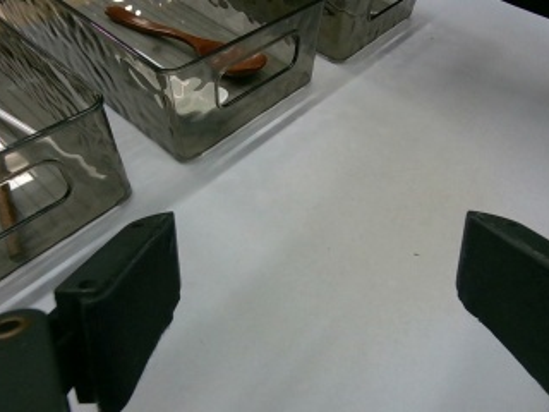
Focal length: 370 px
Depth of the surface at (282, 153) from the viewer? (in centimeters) 28.4 centimeters.
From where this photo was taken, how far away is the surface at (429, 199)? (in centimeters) 26.6 centimeters.
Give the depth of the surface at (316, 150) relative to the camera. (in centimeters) 28.8 centimeters.
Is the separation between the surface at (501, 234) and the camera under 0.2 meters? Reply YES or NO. YES.
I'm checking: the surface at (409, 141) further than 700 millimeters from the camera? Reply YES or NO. NO.
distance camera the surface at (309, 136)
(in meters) 0.296 meters.
